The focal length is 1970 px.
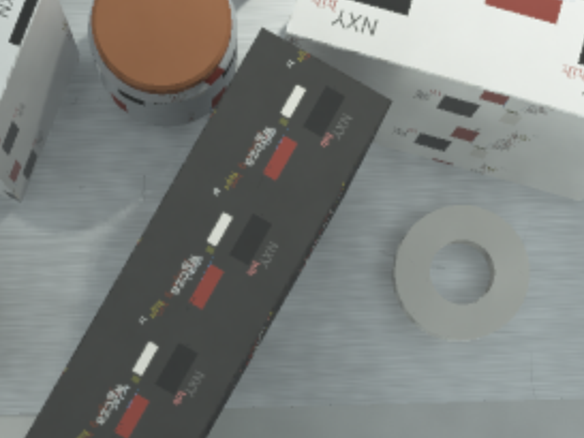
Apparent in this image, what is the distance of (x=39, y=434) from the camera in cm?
70.1

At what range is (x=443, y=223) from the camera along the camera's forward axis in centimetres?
97.4

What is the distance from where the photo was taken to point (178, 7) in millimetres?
902

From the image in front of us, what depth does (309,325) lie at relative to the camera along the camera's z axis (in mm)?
985

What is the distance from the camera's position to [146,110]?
3.094 feet

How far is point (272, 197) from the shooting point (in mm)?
713

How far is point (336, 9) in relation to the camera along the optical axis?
0.793m

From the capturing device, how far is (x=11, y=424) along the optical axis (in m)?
0.977

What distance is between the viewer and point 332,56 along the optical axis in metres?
0.811
